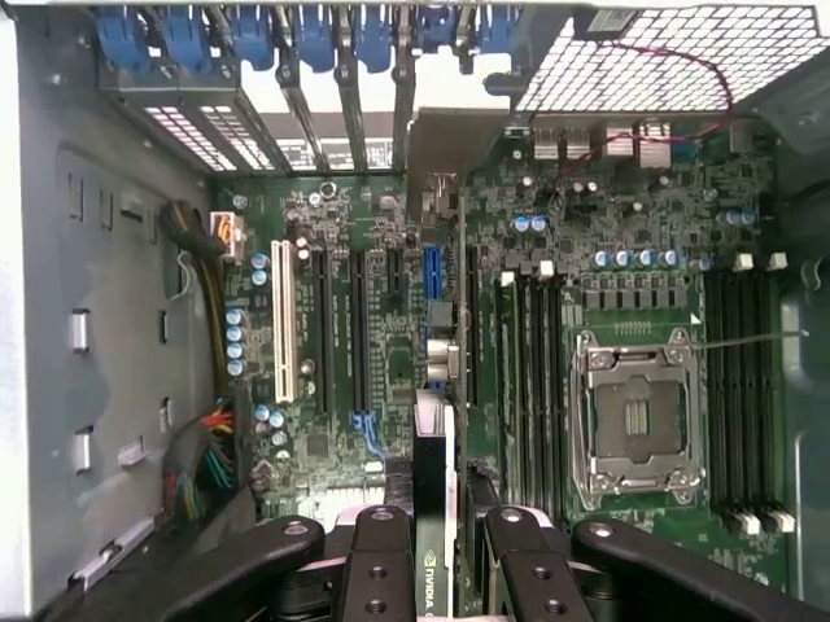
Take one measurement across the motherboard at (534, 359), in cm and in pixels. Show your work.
Real size: about 32.0 cm
Edges: (229, 368), (779, 352)
Size in the image = sqrt((779 - 229)^2 + (368 - 352)^2) = 550 px
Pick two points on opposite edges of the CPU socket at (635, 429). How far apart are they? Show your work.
Real size: about 8.5 cm
Edges: (630, 346), (639, 492)
Size in the image = sqrt((639 - 630)^2 + (492 - 346)^2) = 146 px
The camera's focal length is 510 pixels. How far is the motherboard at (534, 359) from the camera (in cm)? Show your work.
Distance from the camera = focal length * real size / size in the image = 510 * 32.0 / 550 = 29.7 cm
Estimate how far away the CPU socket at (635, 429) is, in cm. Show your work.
Distance from the camera = focal length * real size / size in the image = 510 * 8.5 / 146 = 29.7 cm
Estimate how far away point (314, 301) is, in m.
0.284
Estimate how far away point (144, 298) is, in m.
0.210
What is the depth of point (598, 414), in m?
0.294
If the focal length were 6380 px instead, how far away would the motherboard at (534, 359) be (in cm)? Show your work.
Distance from the camera = focal length * real size / size in the image = 6380 * 32.0 / 550 = 371.2 cm
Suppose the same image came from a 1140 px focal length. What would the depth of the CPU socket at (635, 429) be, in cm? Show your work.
Distance from the camera = focal length * real size / size in the image = 1140 * 8.5 / 146 = 66.4 cm
